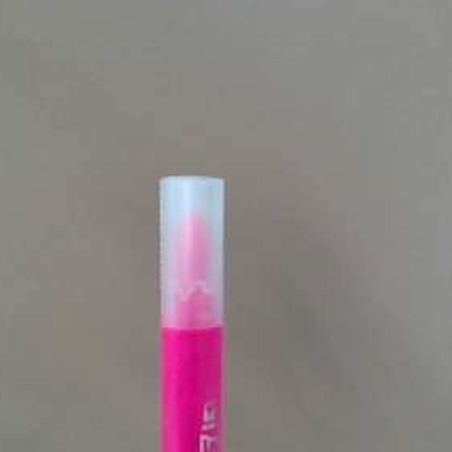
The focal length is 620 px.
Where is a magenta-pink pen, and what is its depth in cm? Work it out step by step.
Position in the image: (192, 382)
Edge pixels: (162, 431), (222, 431)
Size in the image = 222 - 162 = 60 px
True size ~ 1.4 cm
Depth = focal length * true size / size in the image = 620 * 1.4 / 60 = 14.5 cm
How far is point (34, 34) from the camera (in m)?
0.386
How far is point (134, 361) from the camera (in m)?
0.479
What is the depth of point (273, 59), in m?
0.385
